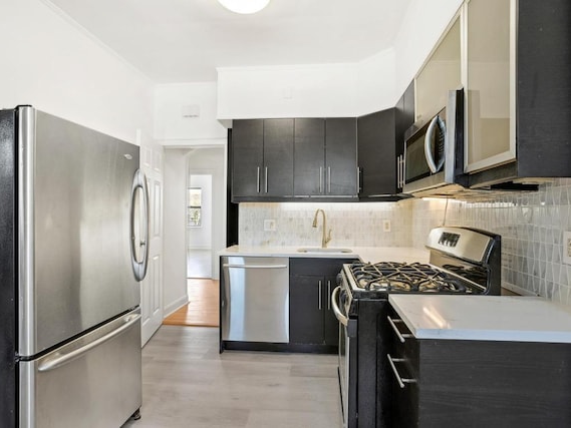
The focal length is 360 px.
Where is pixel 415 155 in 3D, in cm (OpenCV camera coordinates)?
(73, -33, 198)

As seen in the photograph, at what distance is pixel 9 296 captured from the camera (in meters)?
1.47

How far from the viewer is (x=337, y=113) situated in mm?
3380

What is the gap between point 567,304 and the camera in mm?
1234

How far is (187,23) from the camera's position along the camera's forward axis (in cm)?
268

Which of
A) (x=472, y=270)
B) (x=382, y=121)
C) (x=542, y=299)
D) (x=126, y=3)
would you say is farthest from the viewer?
(x=382, y=121)

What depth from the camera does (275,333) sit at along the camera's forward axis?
3.22 metres

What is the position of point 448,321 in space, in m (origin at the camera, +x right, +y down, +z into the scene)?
(0.51, 0.34, 1.11)

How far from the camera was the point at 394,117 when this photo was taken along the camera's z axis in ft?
9.47

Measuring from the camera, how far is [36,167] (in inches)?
58.5

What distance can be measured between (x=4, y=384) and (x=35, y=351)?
18 cm

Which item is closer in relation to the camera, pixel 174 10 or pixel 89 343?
pixel 89 343

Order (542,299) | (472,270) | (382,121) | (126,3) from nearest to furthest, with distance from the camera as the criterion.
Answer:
(542,299) < (472,270) < (126,3) < (382,121)

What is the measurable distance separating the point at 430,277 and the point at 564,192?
74 centimetres

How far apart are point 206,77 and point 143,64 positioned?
0.61 metres

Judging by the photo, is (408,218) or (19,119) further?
(408,218)

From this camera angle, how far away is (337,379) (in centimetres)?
271

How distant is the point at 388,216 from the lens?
3.57 meters

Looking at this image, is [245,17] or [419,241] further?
[419,241]

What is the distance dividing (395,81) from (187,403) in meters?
2.98

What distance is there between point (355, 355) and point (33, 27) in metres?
2.73

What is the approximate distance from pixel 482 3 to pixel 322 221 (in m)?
2.60

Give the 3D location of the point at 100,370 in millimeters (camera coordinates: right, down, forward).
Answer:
(-945, 803, 1855)
